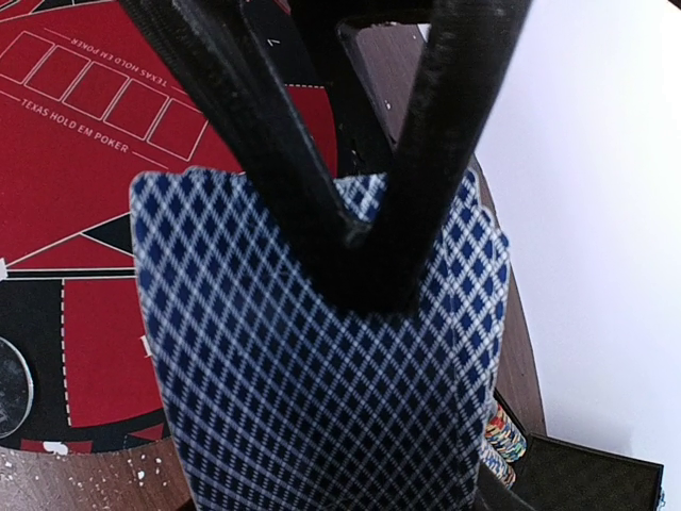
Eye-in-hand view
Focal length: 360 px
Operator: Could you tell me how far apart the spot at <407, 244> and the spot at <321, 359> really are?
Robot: Approx. 0.022 m
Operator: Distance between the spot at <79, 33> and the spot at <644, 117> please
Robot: Approx. 0.610 m
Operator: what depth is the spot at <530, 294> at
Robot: Approx. 0.492 m
